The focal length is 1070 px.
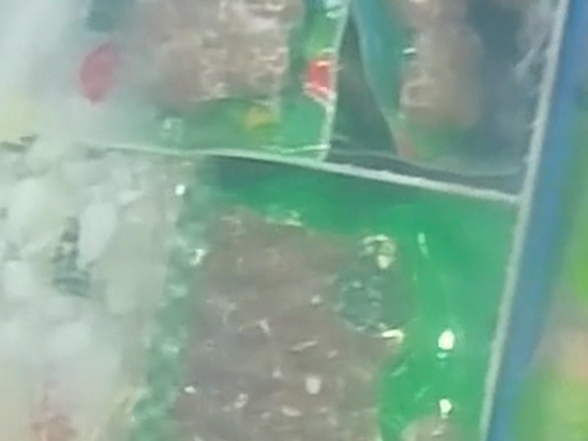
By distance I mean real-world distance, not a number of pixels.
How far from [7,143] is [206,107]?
10.7 centimetres

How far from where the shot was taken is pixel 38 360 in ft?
1.88

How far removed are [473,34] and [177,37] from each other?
178 mm

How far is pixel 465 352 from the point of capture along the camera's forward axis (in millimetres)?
587

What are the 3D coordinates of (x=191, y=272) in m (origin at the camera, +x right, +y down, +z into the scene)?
(-0.054, 0.027, 0.560)

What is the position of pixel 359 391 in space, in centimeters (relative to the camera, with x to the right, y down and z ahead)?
(3.5, 9.1, 57.2)

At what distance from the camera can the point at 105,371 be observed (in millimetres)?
578

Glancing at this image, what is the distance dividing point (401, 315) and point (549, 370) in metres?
0.08

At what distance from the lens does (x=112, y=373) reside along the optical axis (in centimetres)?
57.8

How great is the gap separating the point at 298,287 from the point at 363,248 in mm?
41

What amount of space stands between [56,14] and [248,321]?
0.640 feet

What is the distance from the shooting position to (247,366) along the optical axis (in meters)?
0.56

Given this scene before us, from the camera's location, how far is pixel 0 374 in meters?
0.56

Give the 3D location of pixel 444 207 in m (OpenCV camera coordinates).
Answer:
(0.084, -0.007, 0.592)

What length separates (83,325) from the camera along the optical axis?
57.8 cm

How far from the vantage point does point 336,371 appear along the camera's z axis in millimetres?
572

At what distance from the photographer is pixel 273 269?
1.872ft

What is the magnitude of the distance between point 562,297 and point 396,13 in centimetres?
17.5
